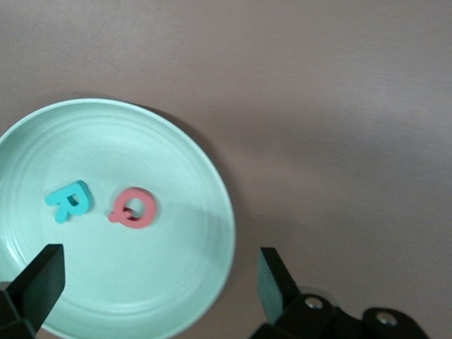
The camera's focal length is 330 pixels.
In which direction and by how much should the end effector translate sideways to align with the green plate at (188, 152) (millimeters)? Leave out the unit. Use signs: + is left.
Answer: -14
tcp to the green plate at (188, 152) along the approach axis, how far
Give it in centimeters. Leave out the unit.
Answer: 7.9
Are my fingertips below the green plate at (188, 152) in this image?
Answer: yes
